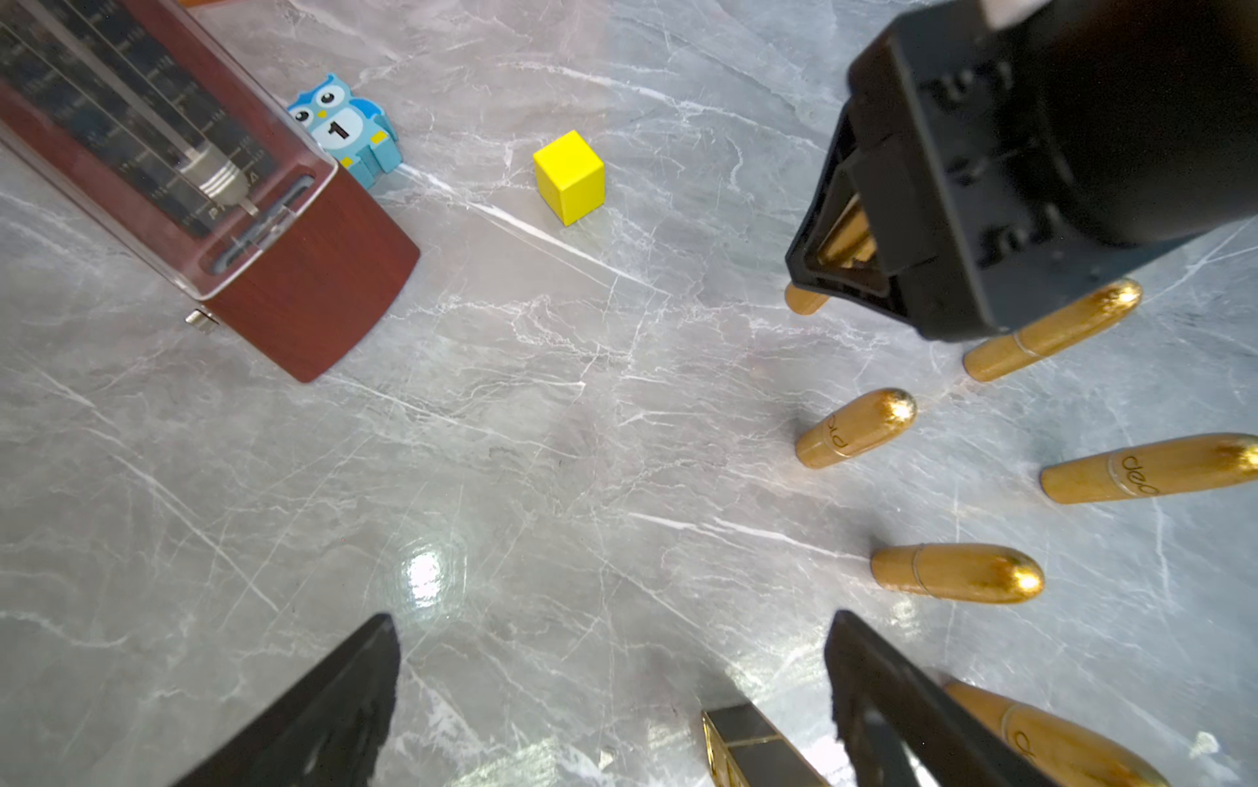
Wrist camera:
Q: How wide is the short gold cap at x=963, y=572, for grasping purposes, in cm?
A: approximately 1.9 cm
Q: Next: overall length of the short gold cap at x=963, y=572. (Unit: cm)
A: approximately 6.6 cm
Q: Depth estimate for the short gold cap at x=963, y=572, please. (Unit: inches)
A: approximately 6.0 in
